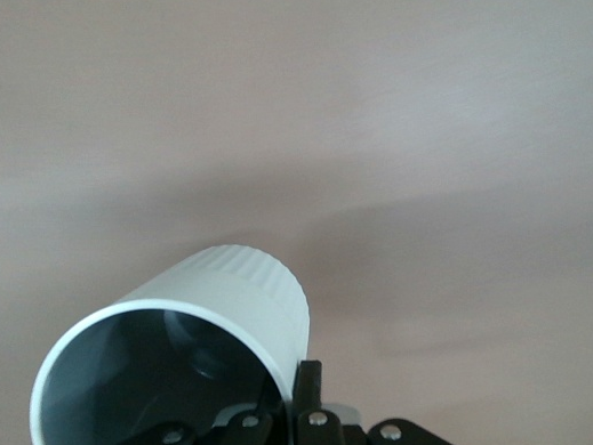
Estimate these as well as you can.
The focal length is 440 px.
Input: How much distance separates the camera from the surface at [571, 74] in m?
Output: 0.268m
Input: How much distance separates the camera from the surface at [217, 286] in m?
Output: 0.163m
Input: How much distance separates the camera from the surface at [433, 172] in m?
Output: 0.290m
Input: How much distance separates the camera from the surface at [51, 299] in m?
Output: 0.340m
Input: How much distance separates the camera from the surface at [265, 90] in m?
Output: 0.296m
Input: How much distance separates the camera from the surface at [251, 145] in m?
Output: 0.303m
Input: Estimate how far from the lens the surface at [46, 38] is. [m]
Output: 0.309m
